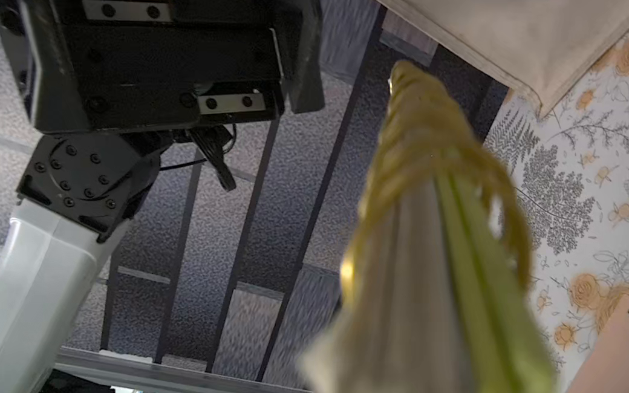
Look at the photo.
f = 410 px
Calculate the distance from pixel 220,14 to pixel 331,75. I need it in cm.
36.0

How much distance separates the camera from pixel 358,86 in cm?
60.4

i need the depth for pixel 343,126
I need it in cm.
62.4

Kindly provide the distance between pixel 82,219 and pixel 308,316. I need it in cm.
46.6

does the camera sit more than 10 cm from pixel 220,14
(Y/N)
Y

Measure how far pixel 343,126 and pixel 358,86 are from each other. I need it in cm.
5.7

